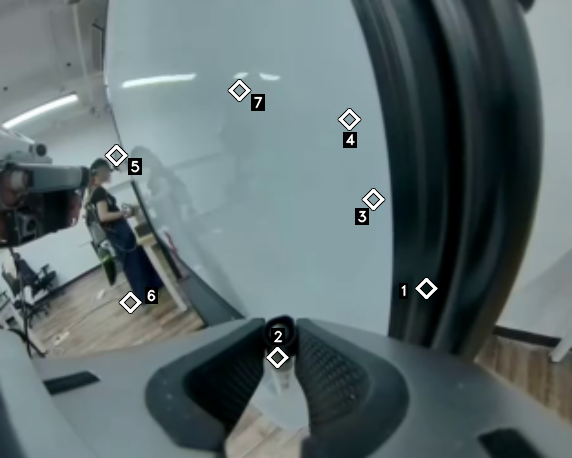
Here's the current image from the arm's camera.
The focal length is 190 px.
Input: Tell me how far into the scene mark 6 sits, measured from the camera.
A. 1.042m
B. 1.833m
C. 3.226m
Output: B
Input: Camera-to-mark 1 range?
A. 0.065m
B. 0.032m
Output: A
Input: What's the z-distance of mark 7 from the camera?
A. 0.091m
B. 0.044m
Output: A
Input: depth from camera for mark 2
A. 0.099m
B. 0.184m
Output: A
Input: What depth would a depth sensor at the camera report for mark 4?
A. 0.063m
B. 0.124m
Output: A
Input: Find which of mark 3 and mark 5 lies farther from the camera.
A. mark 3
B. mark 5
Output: B
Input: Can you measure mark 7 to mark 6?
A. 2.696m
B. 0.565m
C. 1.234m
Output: A
